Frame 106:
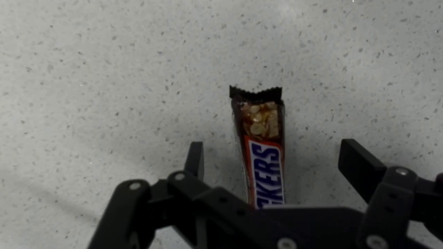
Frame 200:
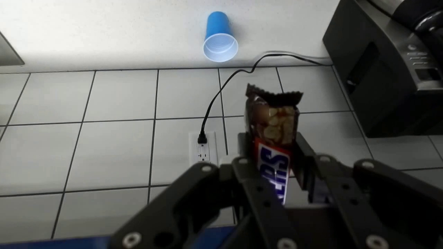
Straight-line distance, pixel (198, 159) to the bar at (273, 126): 21.6 in.
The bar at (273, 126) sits 5.7 in from the camera.
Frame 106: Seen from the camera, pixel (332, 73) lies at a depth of 6.6 in.
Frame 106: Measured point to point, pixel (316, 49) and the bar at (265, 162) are 3.2 in apart.
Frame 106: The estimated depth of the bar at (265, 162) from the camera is 6.3 in.
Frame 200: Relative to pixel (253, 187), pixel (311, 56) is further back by 29.9 in.
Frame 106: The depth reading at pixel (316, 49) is 6.5 in.
